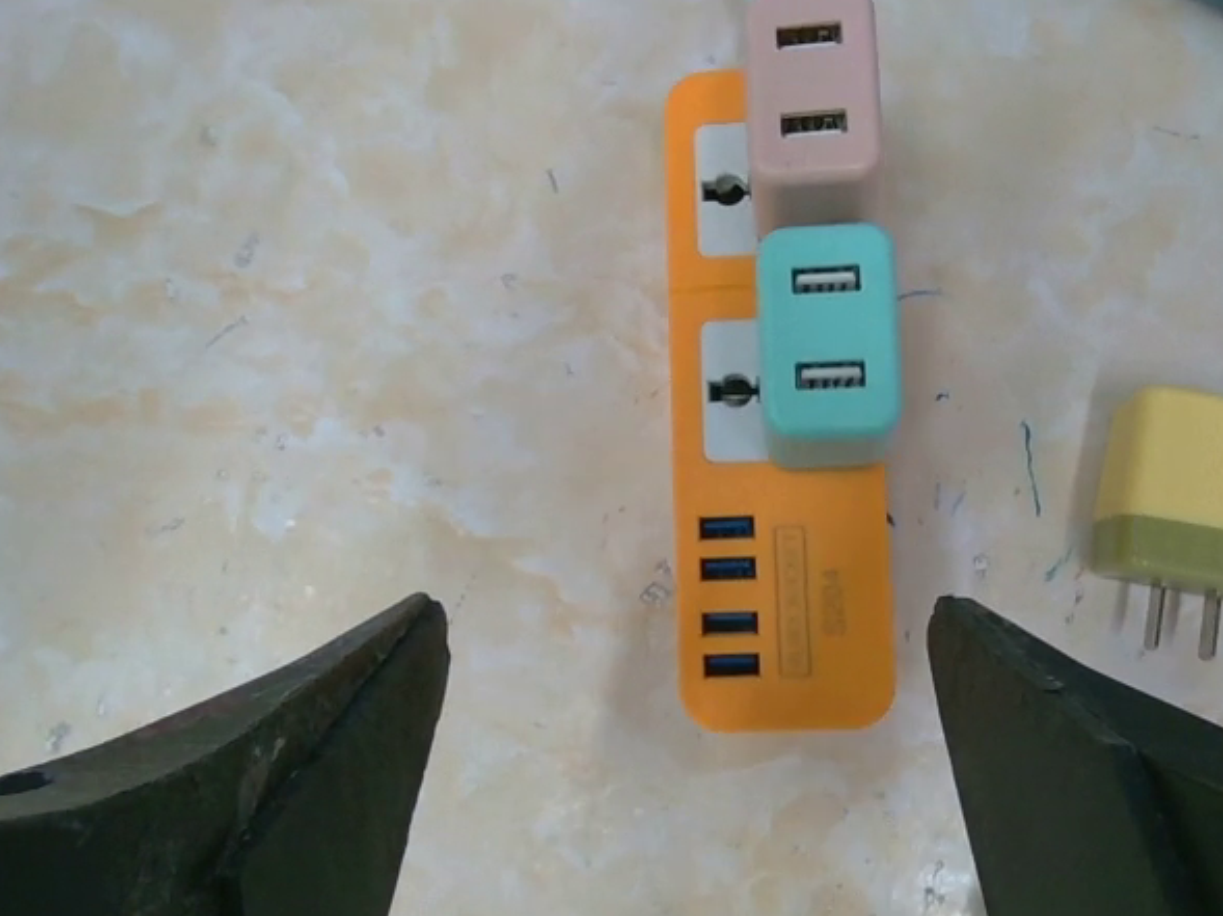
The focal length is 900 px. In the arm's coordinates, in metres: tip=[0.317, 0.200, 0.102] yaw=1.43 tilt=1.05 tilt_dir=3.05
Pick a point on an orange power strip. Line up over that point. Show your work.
Orange power strip: pixel (781, 530)
Where the gripper would land: (720, 625)
Gap right in the picture ≈ 0.014 m
Gap up in the picture ≈ 0.021 m
Picture right, in the arm's axes = (cos(yaw), sin(yaw)) = (cos(1.43), sin(1.43)) = (0.140, 0.990)
Picture up, in the arm's axes = (-sin(yaw), cos(yaw)) = (-0.990, 0.140)
Move = gap right · picture right + gap up · picture up = 0.014 · (0.140, 0.990) + 0.021 · (-0.990, 0.140) = (-0.019, 0.017) m
New position = tip + move = (0.317, 0.200) + (-0.019, 0.017) = (0.298, 0.217) m
Length of the move = √((-0.019)² + 0.017²) = 0.025 m
Lined up before the move (within 0.02 m)? 0.025 ≥ 0.02, so no
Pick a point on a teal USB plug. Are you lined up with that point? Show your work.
Teal USB plug: pixel (825, 264)
Where the gripper would land: (720, 625)
Gap right in the picture ≈ 0.022 m
Gap up in the picture ≈ 0.063 m
Picture right, in the arm's axes = (cos(yaw), sin(yaw)) = (cos(1.43), sin(1.43)) = (0.140, 0.990)
Picture up, in the arm's axes = (-sin(yaw), cos(yaw)) = (-0.990, 0.140)
Move = gap right · picture right + gap up · picture up = 0.022 · (0.140, 0.990) + 0.063 · (-0.990, 0.140) = (-0.059, 0.031) m
New position = tip + move = (0.317, 0.200) + (-0.059, 0.031) = (0.258, 0.231) m
Length of the move = √((-0.059)² + 0.031²) = 0.067 m
Lined up (within 0.02 m)? 0.067 ≥ 0.02, so no
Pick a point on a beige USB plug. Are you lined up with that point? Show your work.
Beige USB plug: pixel (812, 25)
Where the gripper would land: (720, 625)
Gap right in the picture ≈ 0.021 m
Gap up in the picture ≈ 0.111 m
Picture right, in the arm's axes = (cos(yaw), sin(yaw)) = (cos(1.43), sin(1.43)) = (0.140, 0.990)
Picture up, in the arm's axes = (-sin(yaw), cos(yaw)) = (-0.990, 0.140)
Move = gap right · picture right + gap up · picture up = 0.021 · (0.140, 0.990) + 0.111 · (-0.990, 0.140) = (-0.107, 0.036) m
New position = tip + move = (0.317, 0.200) + (-0.107, 0.036) = (0.210, 0.236) m
Length of the move = √((-0.107)² + 0.036²) = 0.113 m
Lined up (within 0.02 m)? 0.113 ≥ 0.02, so no
